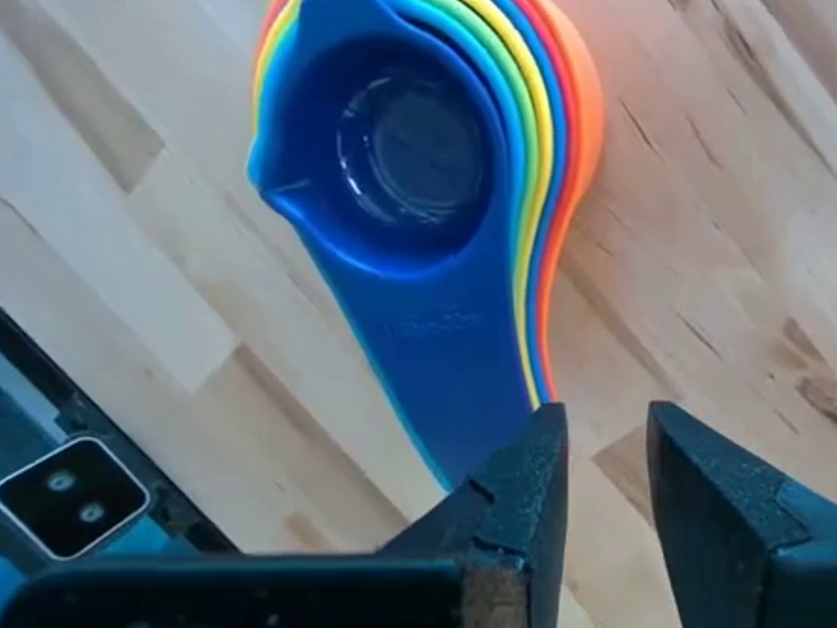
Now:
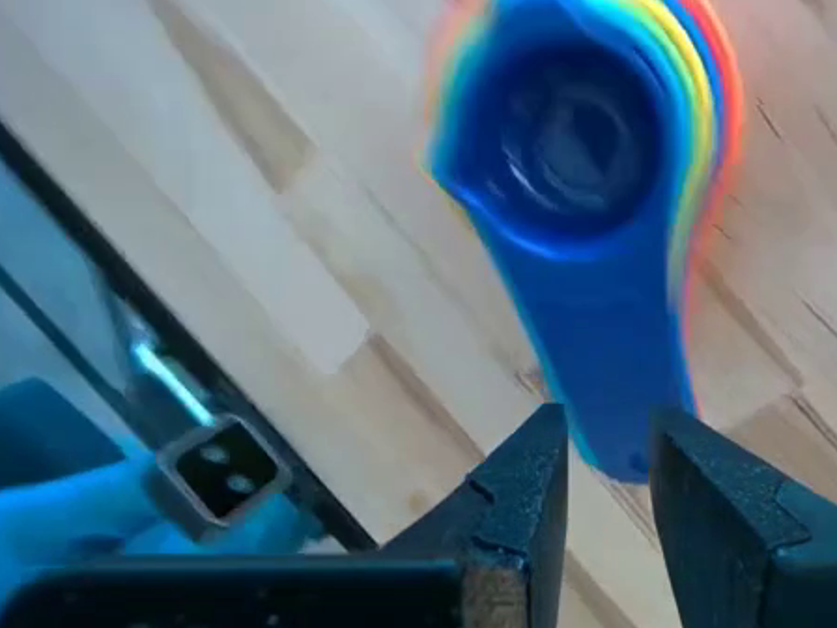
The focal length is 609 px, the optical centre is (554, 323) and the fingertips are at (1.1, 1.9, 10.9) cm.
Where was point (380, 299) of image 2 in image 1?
[244, 309]
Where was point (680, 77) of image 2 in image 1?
[511, 82]
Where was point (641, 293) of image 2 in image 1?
[483, 317]
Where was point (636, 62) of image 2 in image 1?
[457, 64]
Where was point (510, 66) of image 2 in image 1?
[325, 64]
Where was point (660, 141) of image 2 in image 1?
[492, 152]
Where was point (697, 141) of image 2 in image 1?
[535, 153]
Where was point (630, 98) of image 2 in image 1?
[460, 103]
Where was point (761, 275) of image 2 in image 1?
[639, 291]
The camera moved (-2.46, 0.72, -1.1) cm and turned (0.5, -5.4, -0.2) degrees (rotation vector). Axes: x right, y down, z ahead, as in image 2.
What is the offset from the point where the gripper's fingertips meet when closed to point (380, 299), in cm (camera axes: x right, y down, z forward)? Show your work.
Match in image 1: (244, 309)
Lens distortion: small
Without the rotation = (244, 309) rotated by (-0.5, 5.4, 0.2) degrees = (313, 314)
Parallax in x = 313 − 380 = -67 px
Pixels from centre = 313 − 554 = -241 px
Depth = (focal length × move right − pixels from centre × move ahead) / parallax = (609 × (-2.46) − (-241) × (-1.1)) / (-67) = (-1498.14 − 265.1) / (-67) = -1763.24 / (-67) = 26.3 cm
Right of the camera = (x − centre x) × depth / focal length = (380 − 554) × 26.3 / 609 = -7.5 cm
Down from the camera = (y − centre y) × depth / focal length = (299 − 323) × 26.3 / 609 = -1.0 cm
From the fingertips = (right, down, depth) − fingertips = (-7.5, -1.0, 26.3) − (1.1, 1.9, 10.9) = (-8.6, -2.9, 15.4) cm
If I closed now, would that point be between the fingertips? no
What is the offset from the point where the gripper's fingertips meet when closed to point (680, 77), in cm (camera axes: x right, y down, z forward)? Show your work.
Match in image 1: (511, 82)
Lens distortion: small
Without the rotation = (511, 82) rotated by (-0.5, 5.4, 0.2) degrees = (569, 89)
Parallax in x = 569 − 680 = -111 px
Pixels from centre = 569 − 554 = 15 px
Depth = (focal length × move right − pixels from centre × move ahead) / parallax = (609 × (-2.46) − 15 × (-1.1)) / (-111) = (-1498.14 − (-16.5)) / (-111) = -1481.64 / (-111) = 13.3 cm
Right of the camera = (x − centre x) × depth / focal length = (680 − 554) × 13.3 / 609 = 2.8 cm
Down from the camera = (y − centre y) × depth / focal length = (77 − 323) × 13.3 / 609 = -5.4 cm
From the fingertips = (right, down, depth) − fingertips = (2.8, -5.4, 13.3) − (1.1, 1.9, 10.9) = (1.7, -7.3, 2.4) cm
If I closed now, would that point be between the fingertips? no
